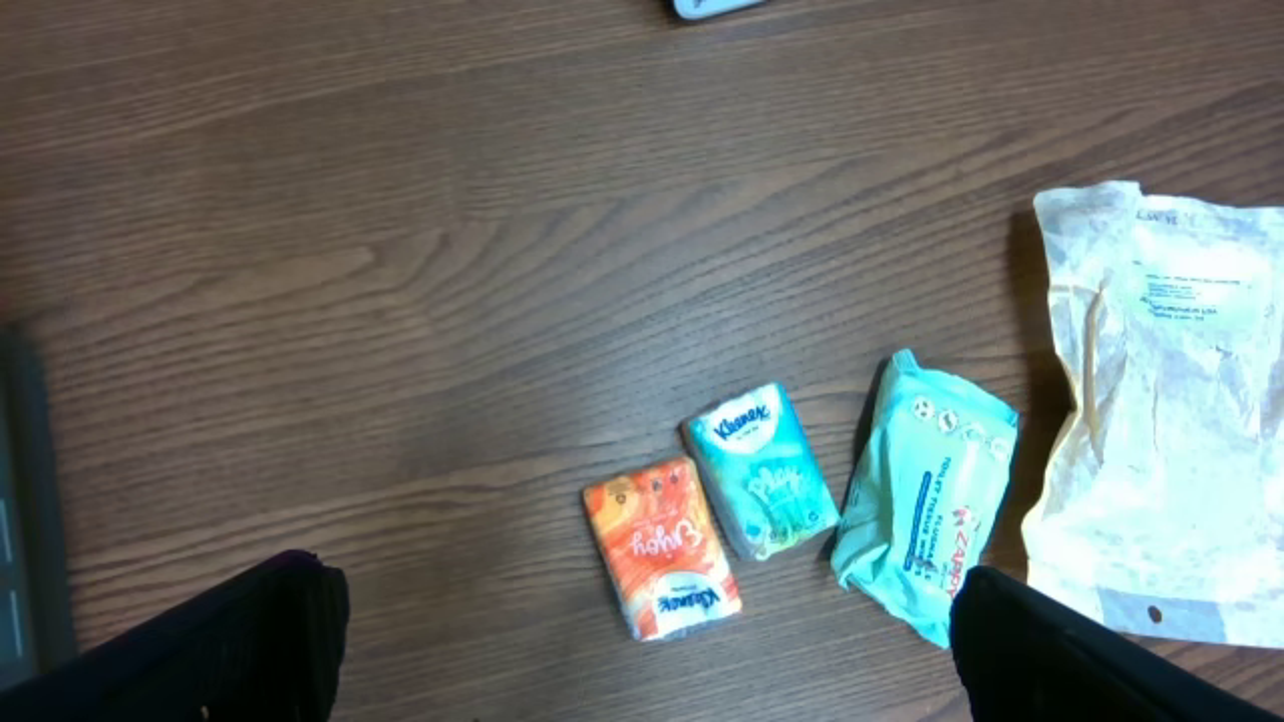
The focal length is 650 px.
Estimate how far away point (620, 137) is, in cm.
35.2
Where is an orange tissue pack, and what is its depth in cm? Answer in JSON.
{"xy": [649, 508], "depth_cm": 29.3}
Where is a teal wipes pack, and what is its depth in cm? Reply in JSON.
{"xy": [929, 480], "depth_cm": 31.3}
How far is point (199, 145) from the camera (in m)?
0.330
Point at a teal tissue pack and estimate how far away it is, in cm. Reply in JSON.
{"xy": [747, 440], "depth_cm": 30.2}
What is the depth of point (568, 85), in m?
0.354
